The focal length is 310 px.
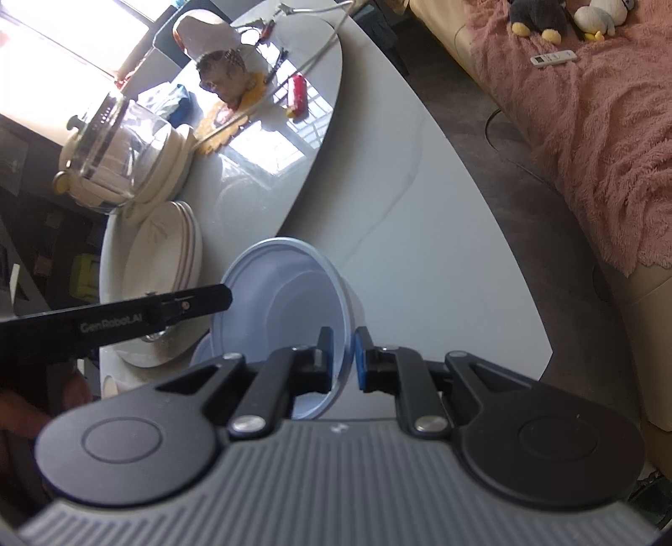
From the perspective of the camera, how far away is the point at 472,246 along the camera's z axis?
9.44 inches

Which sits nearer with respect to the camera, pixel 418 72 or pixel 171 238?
pixel 171 238

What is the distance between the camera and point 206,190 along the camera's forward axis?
1.430 ft

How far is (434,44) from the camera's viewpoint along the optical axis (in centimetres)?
133.7

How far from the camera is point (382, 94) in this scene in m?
0.34

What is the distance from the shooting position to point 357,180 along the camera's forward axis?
1.042 ft

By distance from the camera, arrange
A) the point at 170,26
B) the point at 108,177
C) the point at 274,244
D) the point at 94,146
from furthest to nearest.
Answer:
the point at 170,26, the point at 108,177, the point at 94,146, the point at 274,244

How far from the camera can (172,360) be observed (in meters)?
0.39

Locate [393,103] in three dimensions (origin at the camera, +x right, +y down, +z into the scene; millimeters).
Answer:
(61, -178, 324)

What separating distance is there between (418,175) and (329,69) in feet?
0.72

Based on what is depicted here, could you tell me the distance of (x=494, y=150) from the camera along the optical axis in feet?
3.36

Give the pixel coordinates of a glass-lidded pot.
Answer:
[122, 156]

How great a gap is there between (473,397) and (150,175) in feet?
1.78

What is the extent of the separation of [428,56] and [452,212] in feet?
5.02

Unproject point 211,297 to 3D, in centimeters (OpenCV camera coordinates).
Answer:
(-8.4, 2.5, 19.0)

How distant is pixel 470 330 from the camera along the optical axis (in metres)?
0.22

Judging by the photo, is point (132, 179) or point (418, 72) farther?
point (418, 72)

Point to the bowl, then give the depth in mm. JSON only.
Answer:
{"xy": [290, 303], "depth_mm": 199}

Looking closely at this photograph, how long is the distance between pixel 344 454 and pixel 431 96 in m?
1.50
